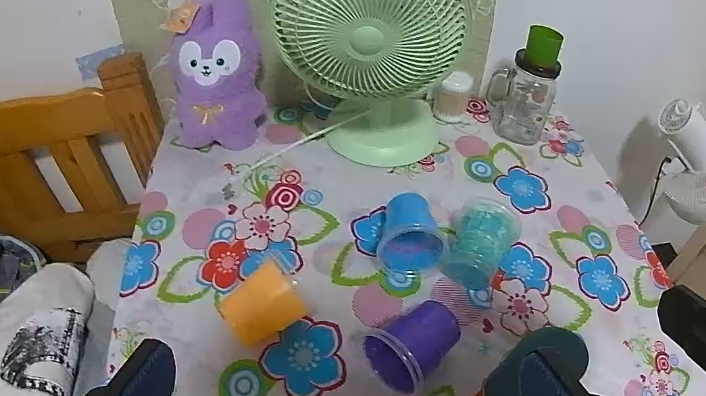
In this photo, the way the cotton-swab tub seen at (455, 97) must go, left or right, to reach the orange cup seen at (263, 303) is left.
The green desk fan is the target; the vertical direction the dark teal cup seen at (506, 386) needs to travel in the image is up.
Horizontal move in the image needed to bring the dark teal cup seen at (506, 386) to the orange cup seen at (263, 303): left.
Pushing the cotton-swab tub seen at (455, 97) to the glittery teal cup seen at (479, 239) moves it, in depth from the camera, closer
If the robot picked up the green desk fan, it would carry it to the purple plush rabbit by moving it to the left in the frame.
